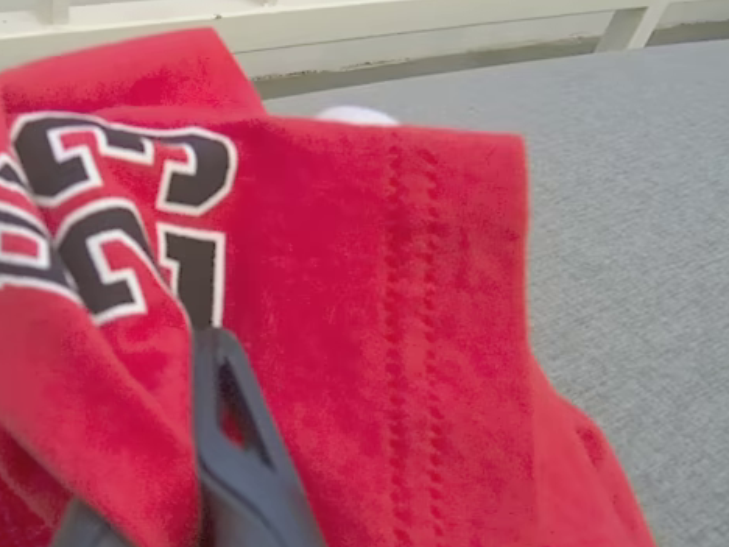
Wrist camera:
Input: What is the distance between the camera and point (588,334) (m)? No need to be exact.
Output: It's 0.26 meters away.
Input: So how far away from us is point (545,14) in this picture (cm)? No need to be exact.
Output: 90 centimeters from the camera.
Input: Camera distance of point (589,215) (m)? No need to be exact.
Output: Maybe 0.32 meters.
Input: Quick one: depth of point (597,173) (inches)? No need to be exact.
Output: Close to 14 inches.
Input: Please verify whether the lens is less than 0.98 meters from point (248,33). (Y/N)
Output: Y
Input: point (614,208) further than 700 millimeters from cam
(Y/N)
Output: N
